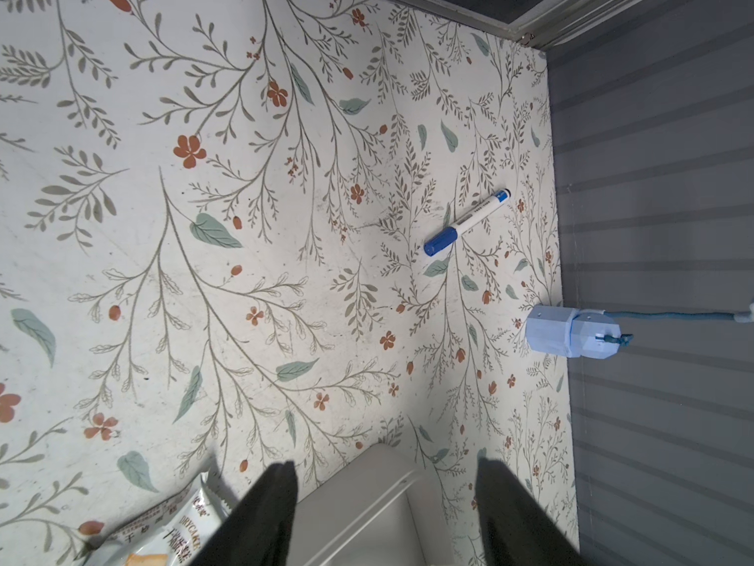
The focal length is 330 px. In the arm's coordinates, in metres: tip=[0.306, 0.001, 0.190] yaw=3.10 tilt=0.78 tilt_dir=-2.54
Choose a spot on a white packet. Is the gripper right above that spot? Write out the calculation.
White packet: pixel (145, 553)
Going straight down, the gripper lands at: (225, 361)
Gap right in the image ≈ -0.048 m
Gap up in the image ≈ -0.096 m
Image right, in the arm's axes = (cos(yaw), sin(yaw)) = (cos(3.10), sin(3.10)) = (-0.999, 0.042)
Image up, in the arm's axes = (-sin(yaw), cos(yaw)) = (-0.042, -0.999)
Move = gap right · image right + gap up · image up = -0.048 · (-0.999, 0.042) + (-0.096) · (-0.042, -0.999) = (0.052, 0.094) m
Target = tip + move = (0.306, 0.001) + (0.052, 0.094) = (0.358, 0.095) m
Distance to move = √(0.052² + 0.094²) = 0.107 m
Lined up (within 0.02 m)? 0.107 ≥ 0.02, so no
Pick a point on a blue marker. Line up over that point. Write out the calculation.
Blue marker: pixel (443, 240)
Going straight down, the gripper lands at: (225, 361)
Gap right in the image ≈ 0.199 m
Gap up in the image ≈ 0.088 m
Image right, in the arm's axes = (cos(yaw), sin(yaw)) = (cos(3.10), sin(3.10)) = (-0.999, 0.042)
Image up, in the arm's axes = (-sin(yaw), cos(yaw)) = (-0.042, -0.999)
Move = gap right · image right + gap up · image up = 0.199 · (-0.999, 0.042) + 0.088 · (-0.042, -0.999) = (-0.202, -0.080) m
Target = tip + move = (0.306, 0.001) + (-0.202, -0.080) = (0.104, -0.079) m
Distance to move = √((-0.202)² + (-0.080)²) = 0.217 m
Lined up before the move (within 0.02 m)? 0.217 ≥ 0.02, so no
